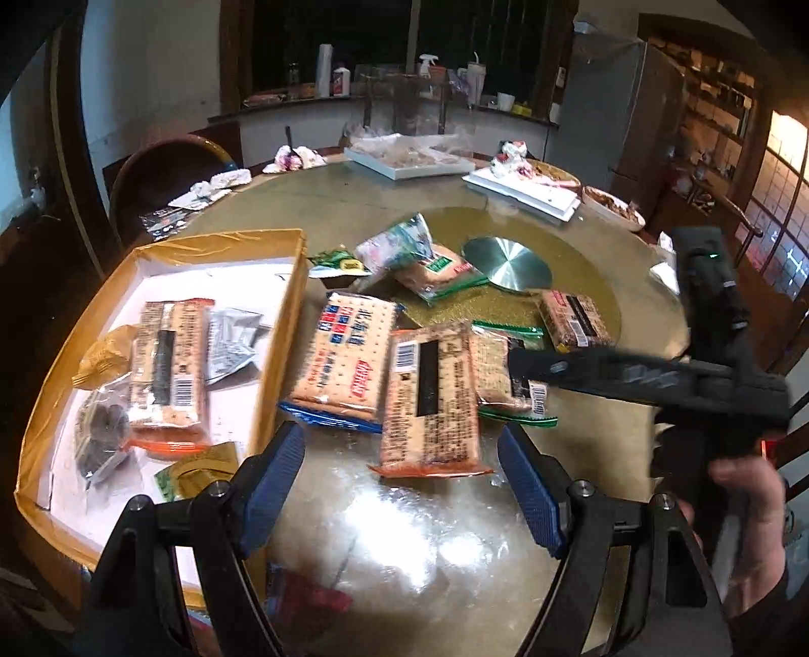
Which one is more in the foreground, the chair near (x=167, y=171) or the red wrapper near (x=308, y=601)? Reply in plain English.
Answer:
Checking the chair near (x=167, y=171) against the red wrapper near (x=308, y=601), the one with less depth is the red wrapper.
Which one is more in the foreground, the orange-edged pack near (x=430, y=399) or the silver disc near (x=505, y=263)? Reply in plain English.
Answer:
Checking the orange-edged pack near (x=430, y=399) against the silver disc near (x=505, y=263), the one with less depth is the orange-edged pack.
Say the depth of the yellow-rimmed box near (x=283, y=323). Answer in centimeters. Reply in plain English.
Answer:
Seen from the camera, the yellow-rimmed box near (x=283, y=323) lies at a depth of 20.8 cm.
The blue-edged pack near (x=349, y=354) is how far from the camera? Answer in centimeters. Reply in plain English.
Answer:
From the lens, the blue-edged pack near (x=349, y=354) is about 21.4 cm away.
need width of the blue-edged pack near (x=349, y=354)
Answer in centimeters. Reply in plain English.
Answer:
From the image, the width of the blue-edged pack near (x=349, y=354) is estimated at 5.8 cm.
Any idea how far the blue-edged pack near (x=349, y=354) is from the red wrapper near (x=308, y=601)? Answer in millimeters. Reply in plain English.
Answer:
A straight line from the blue-edged pack near (x=349, y=354) to the red wrapper near (x=308, y=601) would be 173 mm long.
